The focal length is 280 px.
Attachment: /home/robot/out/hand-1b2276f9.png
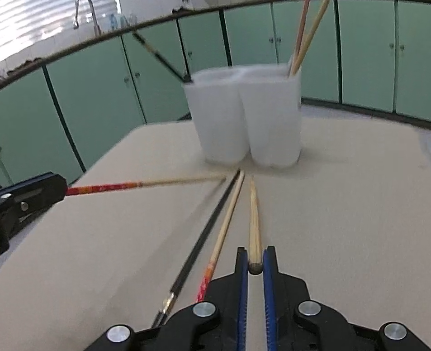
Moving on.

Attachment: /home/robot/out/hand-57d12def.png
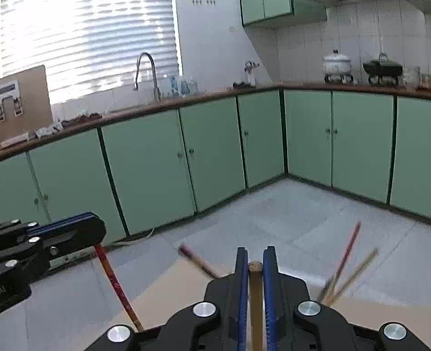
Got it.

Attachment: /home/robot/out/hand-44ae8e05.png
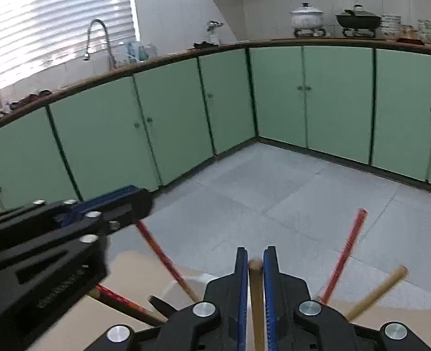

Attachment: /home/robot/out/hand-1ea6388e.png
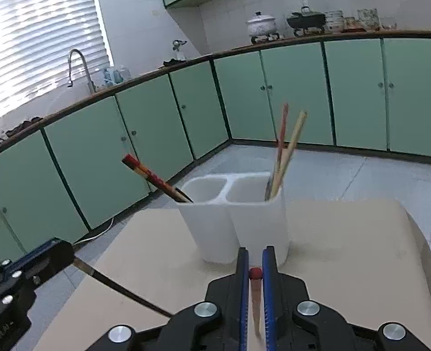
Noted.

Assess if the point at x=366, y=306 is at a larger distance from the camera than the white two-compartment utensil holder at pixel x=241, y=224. No
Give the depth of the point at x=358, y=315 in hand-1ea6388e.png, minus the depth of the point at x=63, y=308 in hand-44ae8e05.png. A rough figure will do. 188 mm
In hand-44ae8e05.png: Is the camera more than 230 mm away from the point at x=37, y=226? No
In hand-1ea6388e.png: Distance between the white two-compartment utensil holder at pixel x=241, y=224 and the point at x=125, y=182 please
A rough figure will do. Approx. 1452 mm
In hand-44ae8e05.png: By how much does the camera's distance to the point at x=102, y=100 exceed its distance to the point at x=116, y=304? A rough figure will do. Approx. 1121 mm
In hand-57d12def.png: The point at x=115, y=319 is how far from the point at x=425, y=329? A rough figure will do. Approx. 575 mm
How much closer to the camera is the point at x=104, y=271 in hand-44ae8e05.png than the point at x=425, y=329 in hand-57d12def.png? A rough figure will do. 212 mm
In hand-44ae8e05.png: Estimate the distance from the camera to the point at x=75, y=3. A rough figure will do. Approx. 1471 mm
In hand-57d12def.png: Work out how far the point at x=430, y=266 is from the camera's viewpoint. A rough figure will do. Approx. 993 mm
